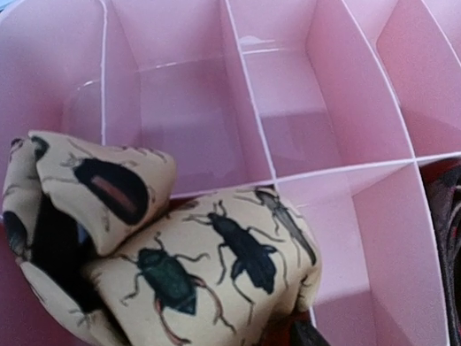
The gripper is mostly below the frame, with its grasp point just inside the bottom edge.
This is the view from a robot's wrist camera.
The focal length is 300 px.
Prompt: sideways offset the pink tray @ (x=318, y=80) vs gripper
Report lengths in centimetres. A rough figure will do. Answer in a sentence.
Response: The side offset from the fingertips to the pink tray @ (x=318, y=80) works out to 6 cm to the right.

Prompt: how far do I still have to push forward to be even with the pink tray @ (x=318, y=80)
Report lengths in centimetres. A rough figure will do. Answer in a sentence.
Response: Projected onto the approach axis, the distance from the fingertips to the pink tray @ (x=318, y=80) comes to 13 cm.

